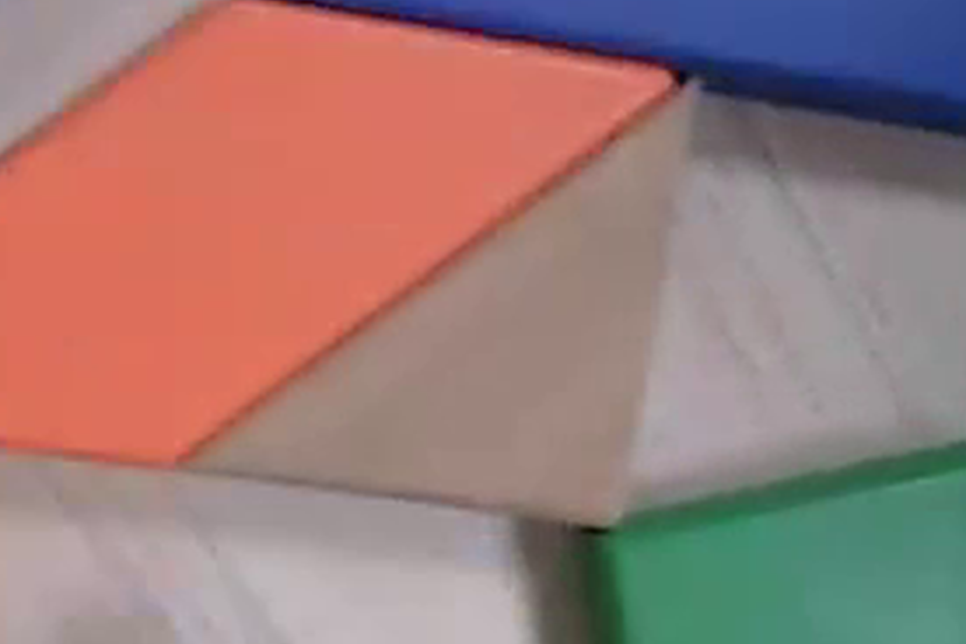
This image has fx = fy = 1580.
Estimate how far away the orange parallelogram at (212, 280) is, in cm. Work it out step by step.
Real size ≈ 2.8 cm
Edges: (82, 101), (286, 381)
Size in the image = √((286 − 82)² + (381 − 101)²) = 346 px
Distance from the camera = focal length × real size / size in the image = 1580 × 2.8 / 346 = 12.8 cm
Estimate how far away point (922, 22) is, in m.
0.13
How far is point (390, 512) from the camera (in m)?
0.14
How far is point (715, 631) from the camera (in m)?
0.14
